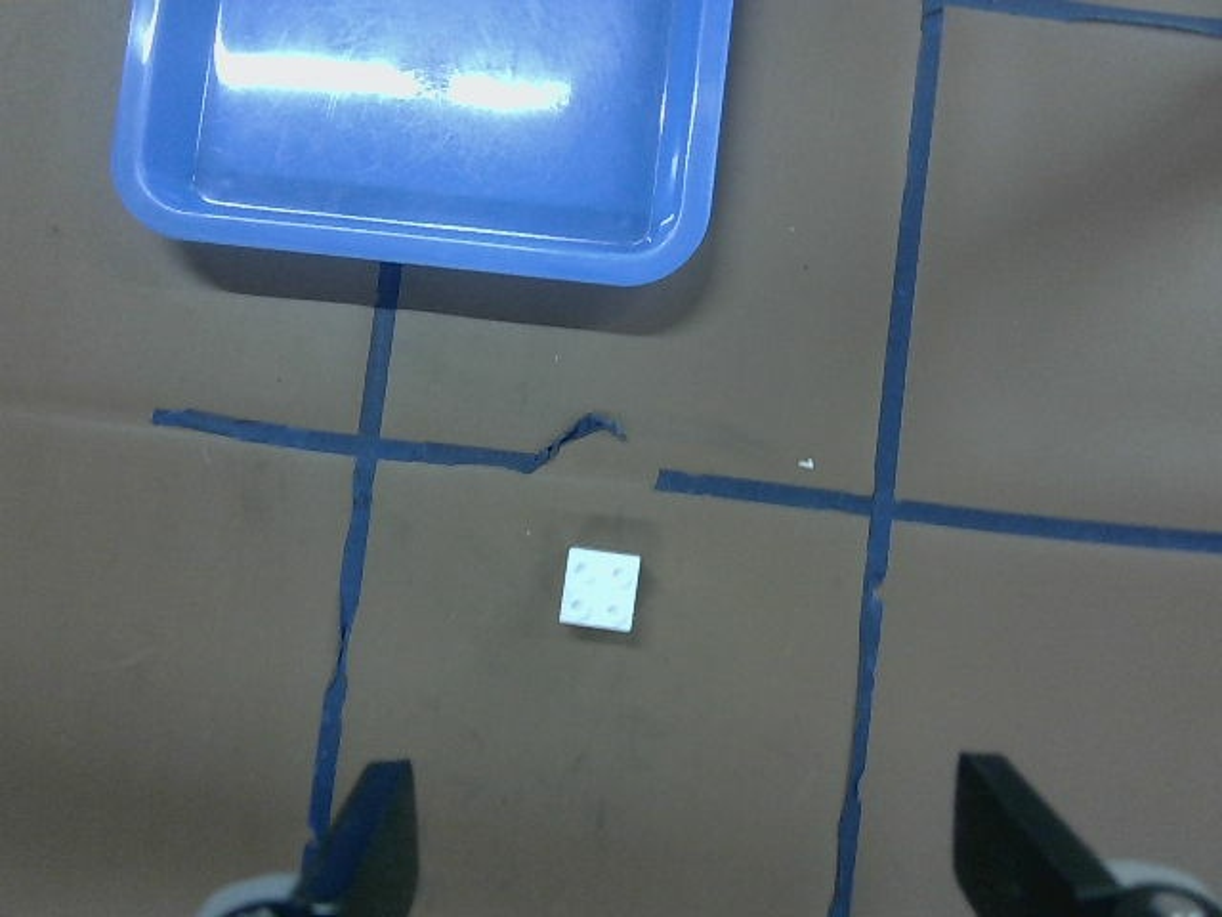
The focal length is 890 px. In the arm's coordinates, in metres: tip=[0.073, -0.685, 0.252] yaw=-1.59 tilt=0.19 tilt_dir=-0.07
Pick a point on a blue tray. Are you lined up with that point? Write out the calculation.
Blue tray: pixel (531, 138)
Spot straight below the gripper: (639, 626)
Gap right in the image ≈ -0.045 m
Gap up in the image ≈ 0.229 m
Image right, in the arm's axes = (cos(yaw), sin(yaw)) = (cos(-1.59), sin(-1.59)) = (-0.019, -1.000)
Image up, in the arm's axes = (-sin(yaw), cos(yaw)) = (1.000, -0.019)
Move = gap right × image right + gap up × image up = -0.045 × (-0.019, -1.000) + 0.229 × (1.000, -0.019) = (0.230, 0.041) m
New position = tip + move = (0.073, -0.685) + (0.230, 0.041) = (0.303, -0.644) m
Length of the move = √(0.230² + 0.041²) = 0.234 m
Lined up (within 0.02 m)? 0.234 ≥ 0.02, so no
